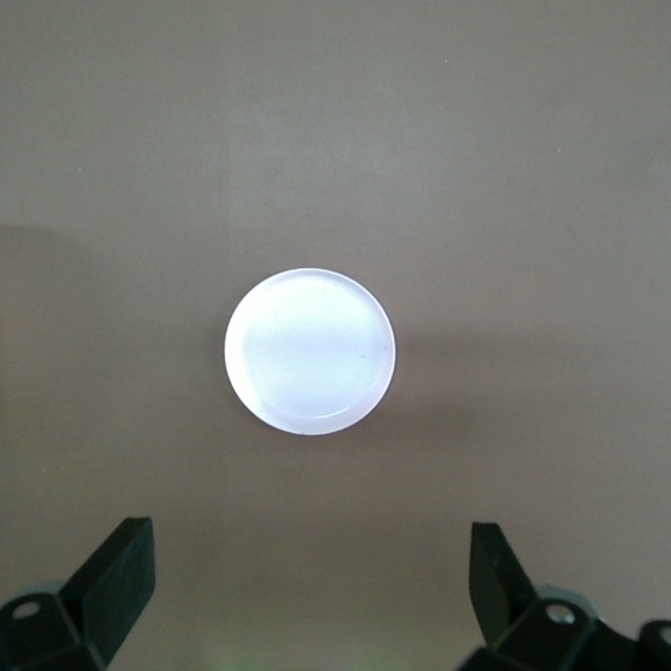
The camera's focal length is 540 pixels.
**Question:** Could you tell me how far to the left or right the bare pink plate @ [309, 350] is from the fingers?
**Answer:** That's 3.3 cm left.

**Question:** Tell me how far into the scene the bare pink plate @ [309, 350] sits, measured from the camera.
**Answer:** It's 60.4 cm away.

